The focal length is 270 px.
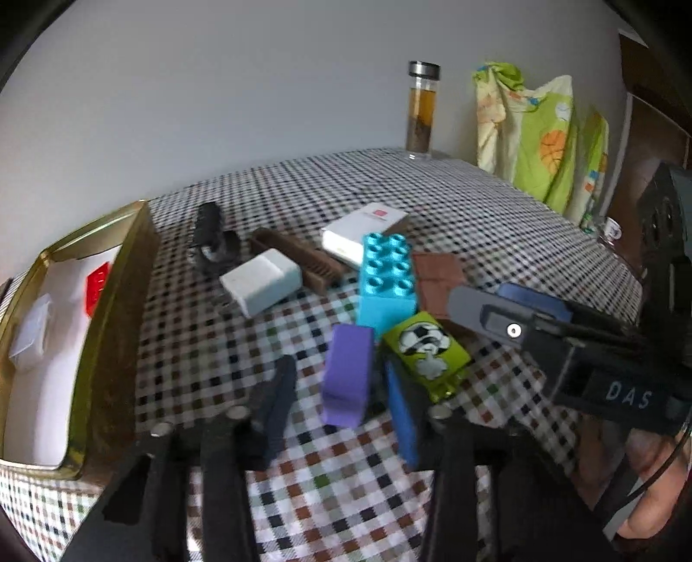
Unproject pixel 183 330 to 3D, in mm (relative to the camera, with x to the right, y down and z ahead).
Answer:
(-107, 24, 160)

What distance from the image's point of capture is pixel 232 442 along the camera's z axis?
6.1 cm

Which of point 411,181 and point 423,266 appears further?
point 411,181

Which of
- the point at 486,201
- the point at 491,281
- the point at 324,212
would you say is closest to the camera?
the point at 491,281

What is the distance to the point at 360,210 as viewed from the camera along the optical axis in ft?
0.75

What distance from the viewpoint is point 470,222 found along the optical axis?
0.28 meters

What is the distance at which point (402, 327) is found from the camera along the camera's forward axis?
12.7cm

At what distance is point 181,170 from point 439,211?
0.42 metres

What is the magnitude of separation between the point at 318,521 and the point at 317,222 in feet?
0.81

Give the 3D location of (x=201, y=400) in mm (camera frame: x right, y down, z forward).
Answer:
(-76, 59, 125)

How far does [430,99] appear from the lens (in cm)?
37.9

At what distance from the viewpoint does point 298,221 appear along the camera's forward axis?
26.2cm

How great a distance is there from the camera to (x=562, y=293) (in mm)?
187

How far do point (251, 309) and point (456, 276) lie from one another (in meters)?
0.14

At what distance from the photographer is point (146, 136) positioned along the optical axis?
0.949 feet

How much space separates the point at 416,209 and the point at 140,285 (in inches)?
11.70

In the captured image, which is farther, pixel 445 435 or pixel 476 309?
pixel 476 309
